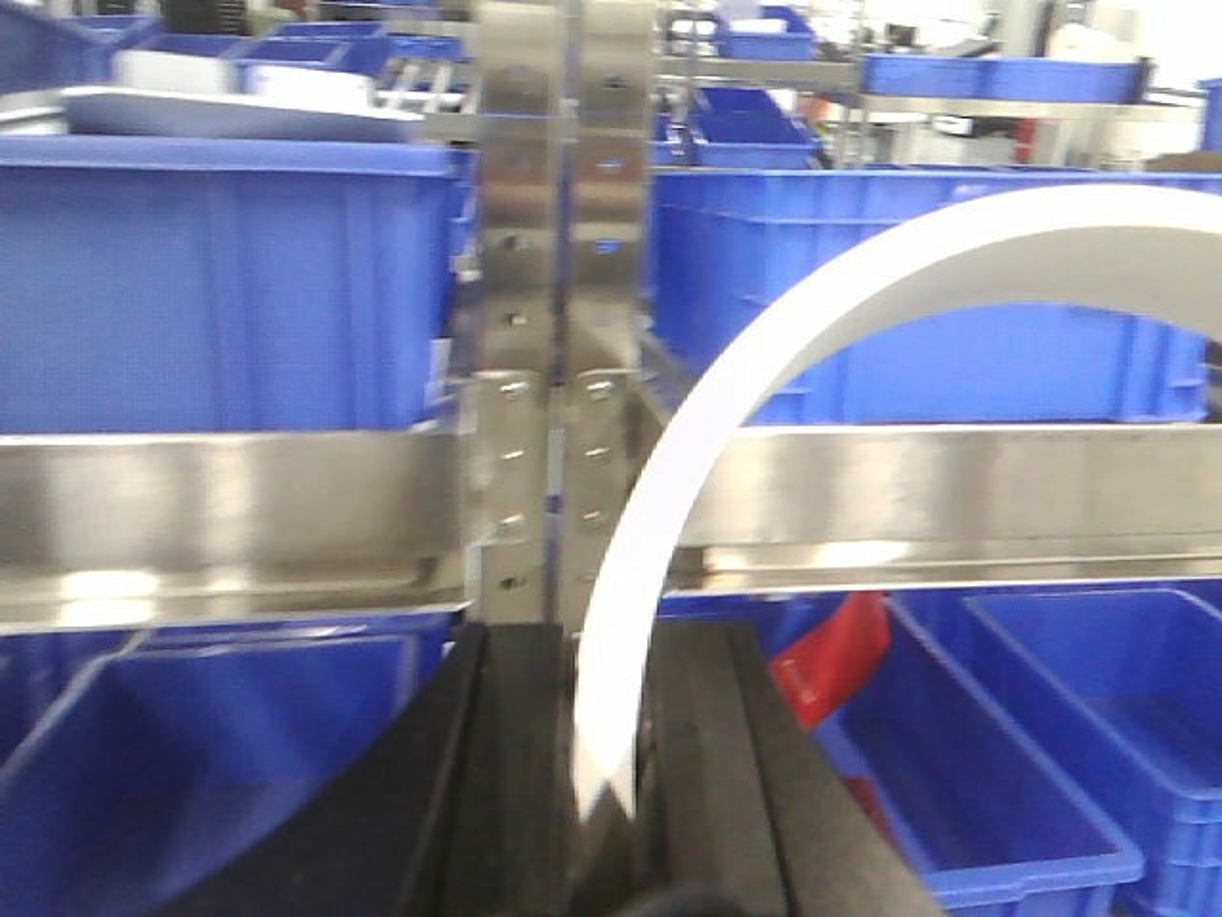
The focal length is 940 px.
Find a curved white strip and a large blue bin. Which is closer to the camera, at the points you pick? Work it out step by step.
Curved white strip: pixel (1114, 247), depth ~ 12.9 cm
Large blue bin: pixel (197, 285), depth ~ 48.1 cm
Comparison: 12.9 < 48.1
Closer: curved white strip
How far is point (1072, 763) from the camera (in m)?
1.237
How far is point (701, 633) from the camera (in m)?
0.106
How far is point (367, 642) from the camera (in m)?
1.230
